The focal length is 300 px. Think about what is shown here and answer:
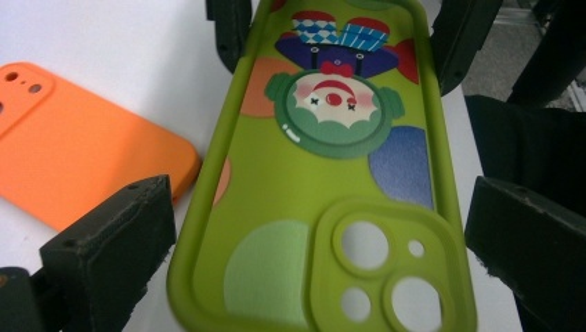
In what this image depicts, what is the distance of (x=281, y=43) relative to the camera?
0.107 metres

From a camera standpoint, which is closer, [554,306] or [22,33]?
[554,306]

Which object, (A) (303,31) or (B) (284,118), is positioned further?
(A) (303,31)

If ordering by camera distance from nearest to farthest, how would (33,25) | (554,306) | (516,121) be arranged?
(554,306)
(33,25)
(516,121)

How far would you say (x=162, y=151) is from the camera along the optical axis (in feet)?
0.568

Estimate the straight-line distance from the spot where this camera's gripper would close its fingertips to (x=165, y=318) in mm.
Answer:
103

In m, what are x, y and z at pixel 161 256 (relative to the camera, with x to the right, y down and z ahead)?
(-0.041, 0.028, 0.093)

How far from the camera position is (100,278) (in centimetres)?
6.6

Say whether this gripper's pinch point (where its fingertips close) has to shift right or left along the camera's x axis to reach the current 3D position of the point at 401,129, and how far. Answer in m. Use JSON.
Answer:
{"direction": "right", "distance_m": 0.026}

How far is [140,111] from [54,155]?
54mm

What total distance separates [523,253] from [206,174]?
0.298 ft

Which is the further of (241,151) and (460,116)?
(460,116)

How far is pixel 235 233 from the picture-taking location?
0.068 metres

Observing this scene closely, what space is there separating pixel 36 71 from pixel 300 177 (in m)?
0.211

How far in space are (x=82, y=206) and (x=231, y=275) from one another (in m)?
0.135

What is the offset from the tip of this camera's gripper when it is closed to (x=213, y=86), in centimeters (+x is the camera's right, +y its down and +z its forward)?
(-6.5, -6.3, 9.6)

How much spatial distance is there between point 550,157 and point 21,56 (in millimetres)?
503

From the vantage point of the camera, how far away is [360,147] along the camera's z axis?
0.270ft

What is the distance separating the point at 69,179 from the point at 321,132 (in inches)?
6.03

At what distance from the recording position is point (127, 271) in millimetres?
76

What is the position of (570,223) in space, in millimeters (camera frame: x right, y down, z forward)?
(66, 14, 71)

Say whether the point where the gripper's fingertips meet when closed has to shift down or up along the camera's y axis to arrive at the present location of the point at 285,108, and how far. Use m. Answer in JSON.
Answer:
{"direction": "up", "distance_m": 0.024}

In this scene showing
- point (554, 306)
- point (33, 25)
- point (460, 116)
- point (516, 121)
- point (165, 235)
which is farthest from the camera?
point (516, 121)

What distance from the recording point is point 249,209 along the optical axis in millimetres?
71

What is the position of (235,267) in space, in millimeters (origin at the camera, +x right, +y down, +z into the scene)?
(-12, 22, 64)

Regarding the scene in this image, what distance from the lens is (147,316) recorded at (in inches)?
5.72

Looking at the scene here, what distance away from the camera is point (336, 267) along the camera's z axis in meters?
0.067
